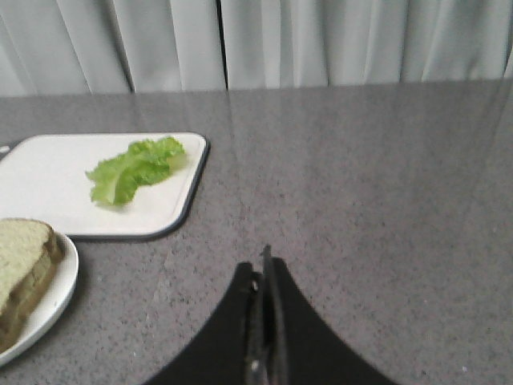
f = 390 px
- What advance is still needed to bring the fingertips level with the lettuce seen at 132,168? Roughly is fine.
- Approx. 40 centimetres
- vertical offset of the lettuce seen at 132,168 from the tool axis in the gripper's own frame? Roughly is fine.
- 10 centimetres down
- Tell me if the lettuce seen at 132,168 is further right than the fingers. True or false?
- False
